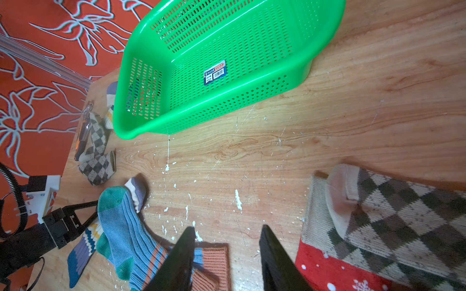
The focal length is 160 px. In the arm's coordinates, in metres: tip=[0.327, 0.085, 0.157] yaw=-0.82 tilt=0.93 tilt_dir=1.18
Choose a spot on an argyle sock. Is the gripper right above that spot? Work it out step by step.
Argyle sock: pixel (391, 214)
Spot straight below the gripper: (282, 220)
Gap right in the picture: about 0.106 m
Gap up in the picture: about 0.010 m
Picture right, in the arm's axes = (cos(yaw), sin(yaw)) = (cos(-0.82), sin(-0.82)) = (0.682, -0.731)
Picture up, in the arm's axes = (-sin(yaw), cos(yaw)) = (0.731, 0.682)
Move = gap right * picture right + gap up * picture up = 0.106 * (0.682, -0.731) + 0.010 * (0.731, 0.682) = (0.080, -0.071) m
Goal = tip + move = (0.327, 0.085) + (0.080, -0.071) = (0.407, 0.014) m
Length of the move = sqrt(0.080^2 + (-0.071)^2) = 0.107 m
Lined up (within 0.02 m)? 0.107 >= 0.02, so no
